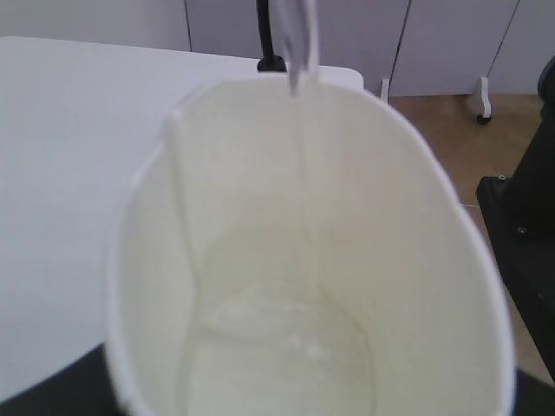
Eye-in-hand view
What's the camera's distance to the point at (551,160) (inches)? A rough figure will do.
Approximately 14 inches.

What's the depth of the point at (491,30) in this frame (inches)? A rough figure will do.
Approximately 72 inches.

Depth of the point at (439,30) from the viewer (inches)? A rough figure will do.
Approximately 70 inches.

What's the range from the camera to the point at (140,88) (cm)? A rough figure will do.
Approximately 60 centimetres.

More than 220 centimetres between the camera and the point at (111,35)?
No.

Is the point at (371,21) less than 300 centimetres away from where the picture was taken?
Yes.

